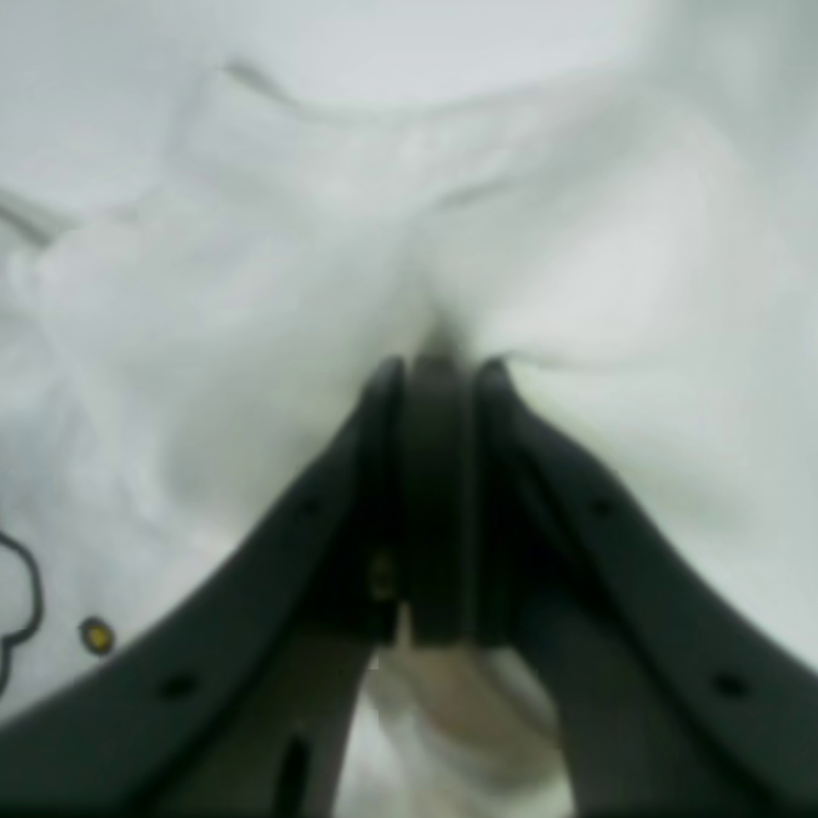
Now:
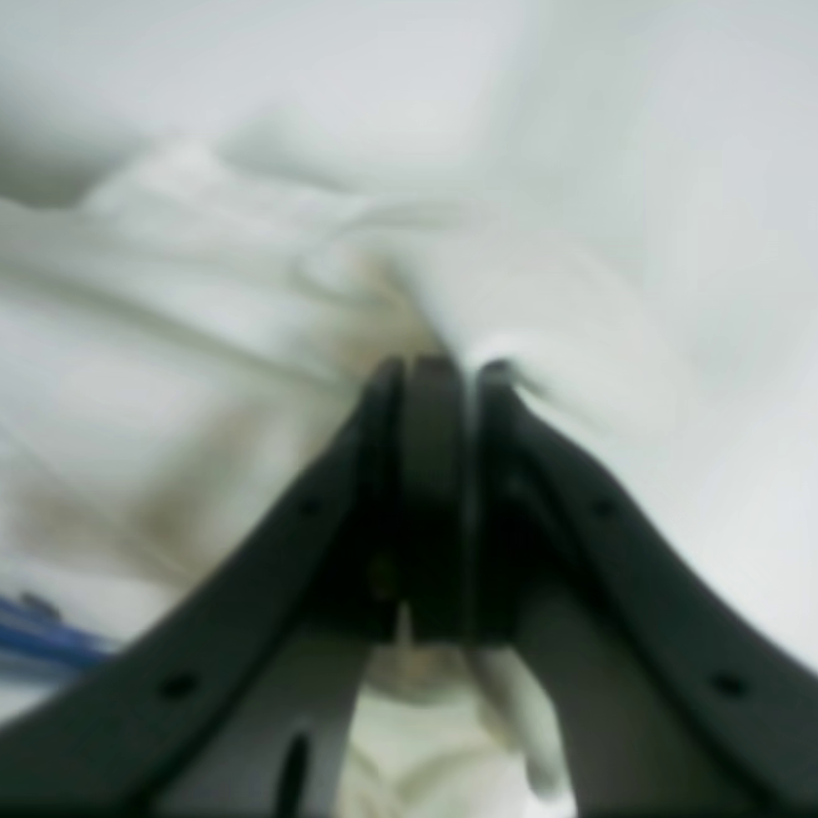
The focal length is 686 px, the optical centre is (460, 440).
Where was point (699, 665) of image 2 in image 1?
on the gripper
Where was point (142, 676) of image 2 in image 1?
on the gripper
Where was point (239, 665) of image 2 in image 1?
on the gripper
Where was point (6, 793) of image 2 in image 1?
on the gripper
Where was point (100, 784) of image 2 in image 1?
on the gripper
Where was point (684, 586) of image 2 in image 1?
on the gripper
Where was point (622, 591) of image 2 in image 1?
on the gripper
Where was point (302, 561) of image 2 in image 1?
on the gripper
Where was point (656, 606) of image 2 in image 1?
on the gripper
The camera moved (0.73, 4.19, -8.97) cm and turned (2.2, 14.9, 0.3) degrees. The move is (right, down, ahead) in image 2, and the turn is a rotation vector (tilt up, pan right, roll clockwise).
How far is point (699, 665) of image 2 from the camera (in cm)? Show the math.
Match in image 1: it moves with the camera, so can't triangulate
Estimated depth ~ 6.1 cm
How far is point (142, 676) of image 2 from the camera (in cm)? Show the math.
Match in image 1: it moves with the camera, so can't triangulate
Estimated depth ~ 5.9 cm
